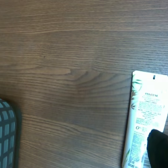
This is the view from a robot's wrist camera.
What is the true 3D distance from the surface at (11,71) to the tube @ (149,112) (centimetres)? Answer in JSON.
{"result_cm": 33.1}
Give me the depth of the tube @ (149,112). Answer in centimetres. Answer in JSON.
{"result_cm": 28.7}
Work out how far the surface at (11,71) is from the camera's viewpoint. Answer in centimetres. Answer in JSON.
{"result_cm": 37.7}
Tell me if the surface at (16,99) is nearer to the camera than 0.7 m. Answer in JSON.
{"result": true}
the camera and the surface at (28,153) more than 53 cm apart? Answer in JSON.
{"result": false}
